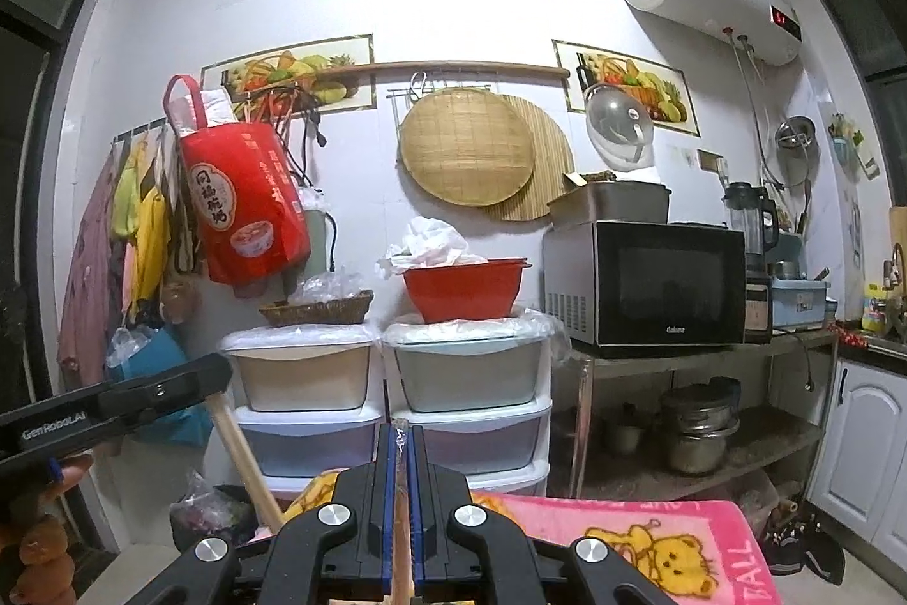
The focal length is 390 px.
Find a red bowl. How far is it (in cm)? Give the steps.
Position in the image: (461, 291)
Edge pixels: (410, 297), (519, 286)
Span in the image = sqrt((519 - 410)^2 + (297 - 286)^2) = 110 px
Real span ≈ 23.8 cm
Distance = focal length * real span / span in the image = 390 * 23.8 / 110 = 84.4 cm
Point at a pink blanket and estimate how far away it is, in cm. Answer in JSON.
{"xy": [696, 547], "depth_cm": 40.1}
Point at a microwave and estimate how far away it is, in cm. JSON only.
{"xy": [625, 285], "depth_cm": 70.7}
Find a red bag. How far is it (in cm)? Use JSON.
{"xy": [252, 230], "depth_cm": 85.8}
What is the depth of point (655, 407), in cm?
109.7
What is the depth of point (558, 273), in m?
0.93
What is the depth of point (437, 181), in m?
1.01
